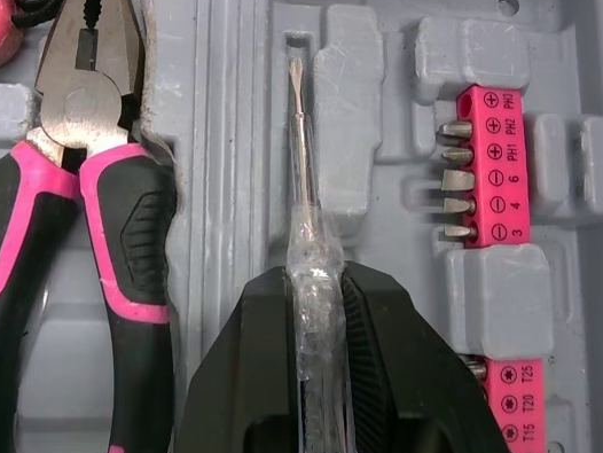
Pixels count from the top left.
Prompt: From the viewpoint of this shot, is the slim screwdriver near 302,159 under 30 cm away?
Response: yes

Prompt: What's the distance from my viewpoint to point 471,99?
Response: 13.2 cm

Prompt: Length of the straight line joining point 47,371 and point 83,444?
Response: 2.1 cm

Prompt: What's the camera depth reading for point 427,156?
Response: 13.2 cm

Prompt: camera to point 244,226 distance pls
Response: 11.0 cm

